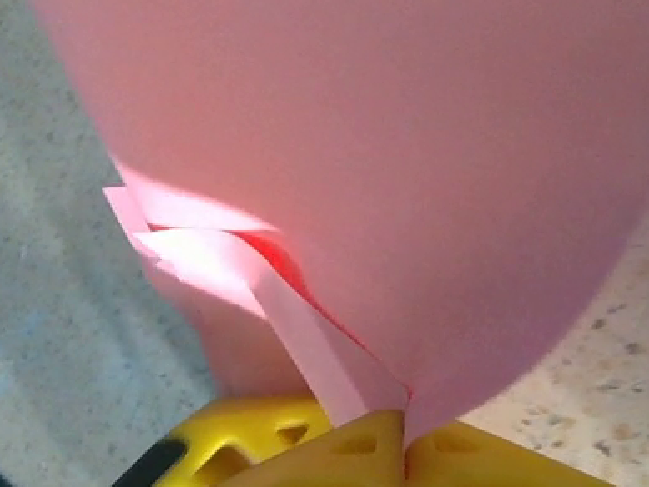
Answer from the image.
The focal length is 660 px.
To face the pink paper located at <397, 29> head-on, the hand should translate zero centimetres left and five centimetres up.
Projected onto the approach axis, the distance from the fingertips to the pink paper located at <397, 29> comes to six centimetres.
